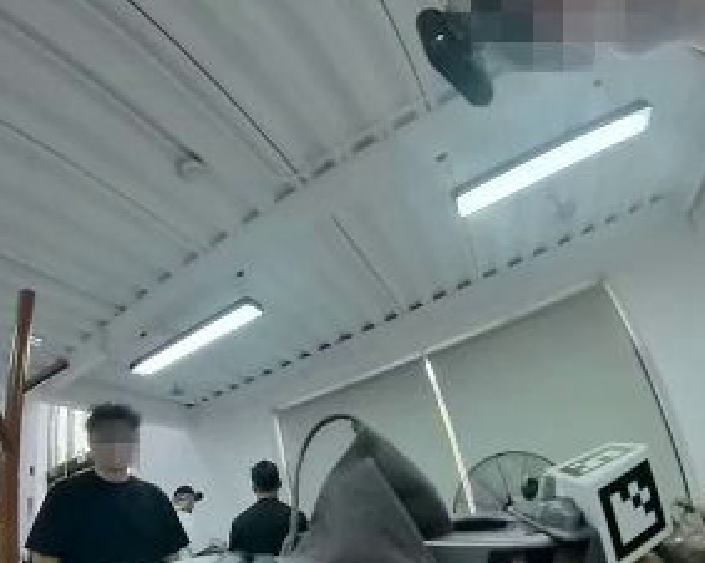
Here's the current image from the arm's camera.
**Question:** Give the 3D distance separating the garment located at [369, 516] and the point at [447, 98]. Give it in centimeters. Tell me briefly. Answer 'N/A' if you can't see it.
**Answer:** The distance is about 213 centimetres.

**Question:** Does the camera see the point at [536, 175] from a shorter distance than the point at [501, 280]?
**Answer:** yes

